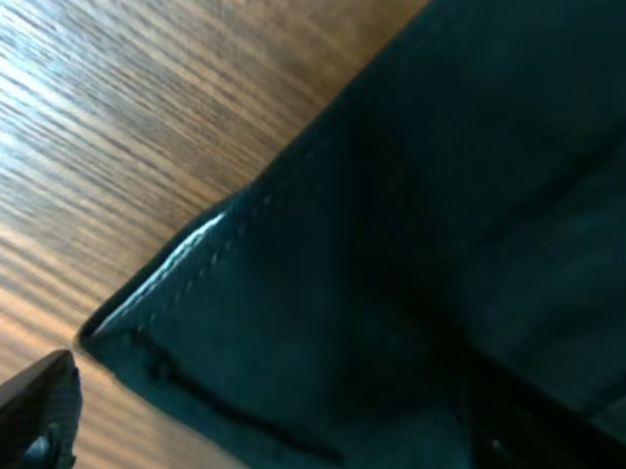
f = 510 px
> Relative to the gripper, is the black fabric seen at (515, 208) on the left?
no
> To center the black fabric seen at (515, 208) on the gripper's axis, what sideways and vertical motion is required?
right: 0.045 metres, up: 0.029 metres
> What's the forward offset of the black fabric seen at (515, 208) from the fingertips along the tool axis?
0.012 metres
